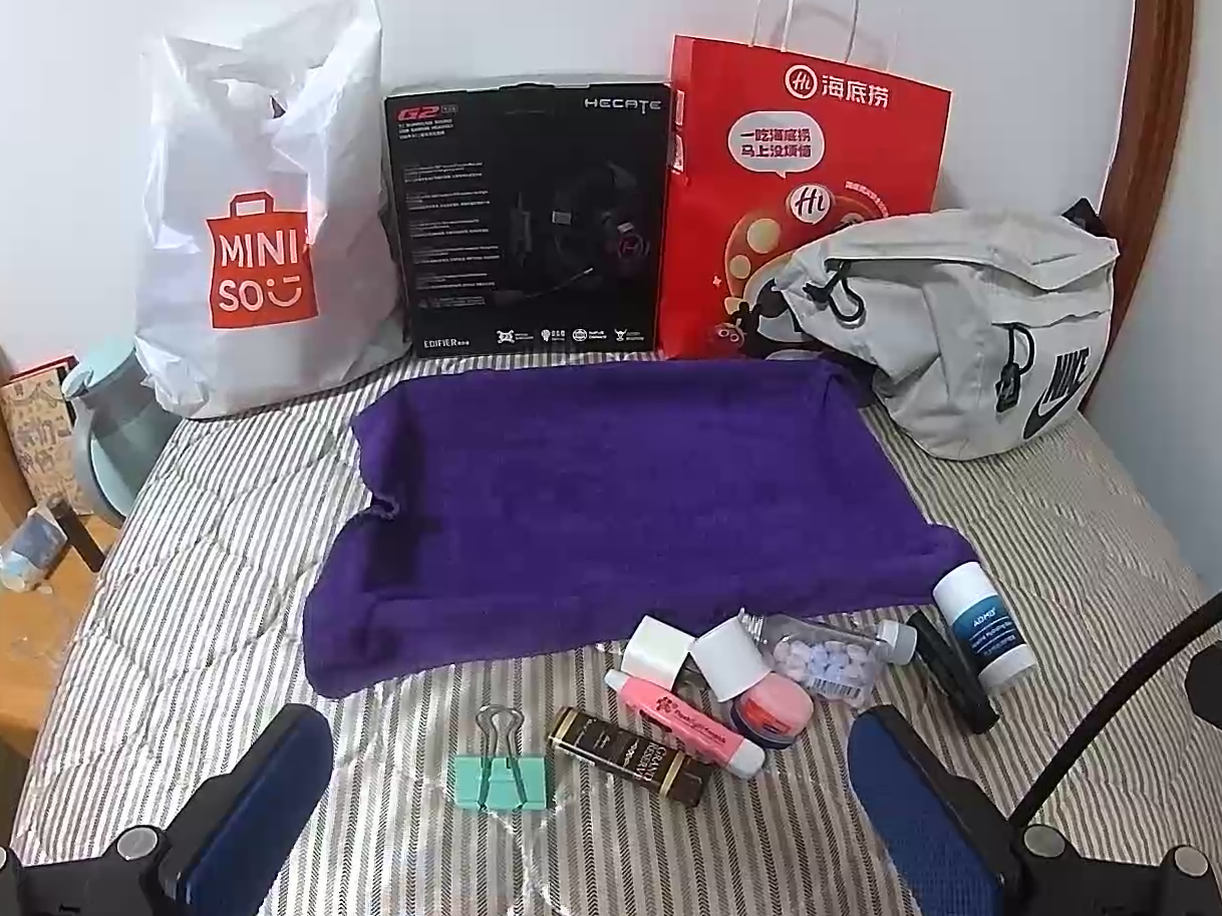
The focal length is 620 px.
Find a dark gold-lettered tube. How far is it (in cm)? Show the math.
Location: (631, 755)
Opposite edges: (552, 726), (706, 787)
Size in the image = √((706 − 552)² + (787 − 726)²) = 166 px
Actual size ≈ 7.8 cm
Depth = focal length × actual size ÷ size in the image = 620 × 7.8 ÷ 166 = 29.1 cm
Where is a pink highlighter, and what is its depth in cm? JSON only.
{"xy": [688, 723], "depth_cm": 28.3}
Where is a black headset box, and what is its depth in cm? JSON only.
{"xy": [526, 218], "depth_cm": 43.2}
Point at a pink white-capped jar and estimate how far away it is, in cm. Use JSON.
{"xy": [756, 690], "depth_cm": 27.0}
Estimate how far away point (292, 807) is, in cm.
8.8
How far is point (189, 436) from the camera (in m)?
0.456
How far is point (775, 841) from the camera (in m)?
0.250
